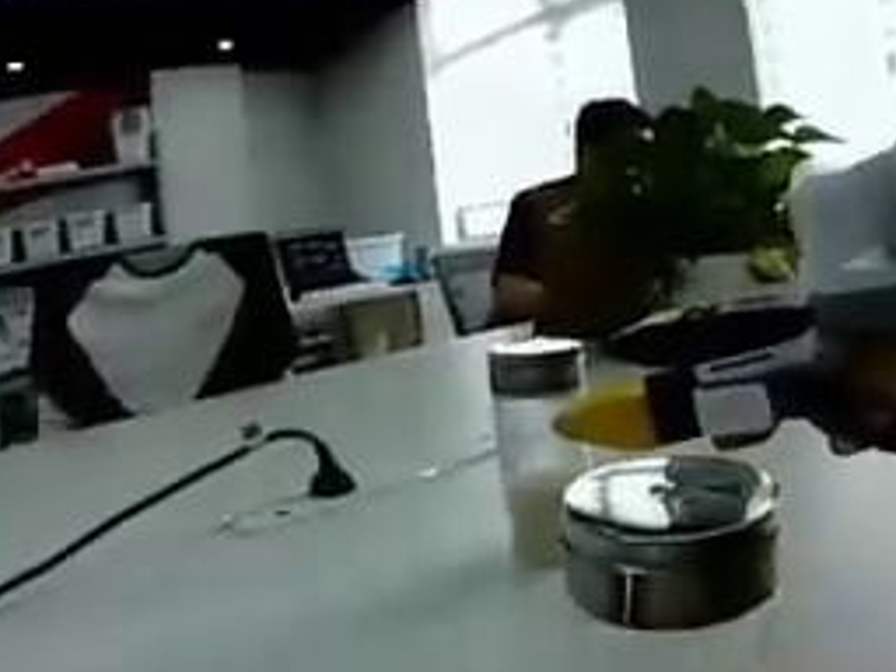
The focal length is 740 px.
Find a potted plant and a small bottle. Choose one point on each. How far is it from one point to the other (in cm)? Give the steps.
Potted plant: pixel (687, 190), depth ≈ 95.9 cm
Small bottle: pixel (533, 372), depth ≈ 39.3 cm
Offset in the image plane ≈ 36.8 cm
Depth offset = 95.9 - 39.3 = 56.6 cm
Straight-line distance = sqrt(offset in the image plane^2 + depth offset^2) = sqrt(36.8^2 + 56.6^2) = 67.5 cm
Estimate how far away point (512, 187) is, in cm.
389.9
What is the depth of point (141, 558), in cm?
48.1
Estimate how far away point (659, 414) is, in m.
0.306
